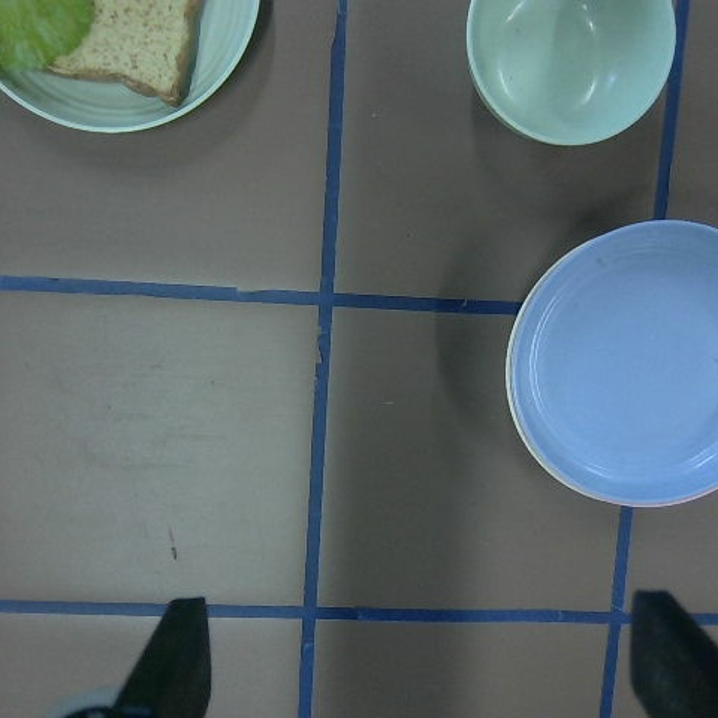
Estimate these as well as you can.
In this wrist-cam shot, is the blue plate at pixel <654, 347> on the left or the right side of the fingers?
Right.
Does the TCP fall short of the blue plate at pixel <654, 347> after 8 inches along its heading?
Yes.
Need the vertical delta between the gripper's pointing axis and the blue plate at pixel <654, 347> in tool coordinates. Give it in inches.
1.1 inches up.
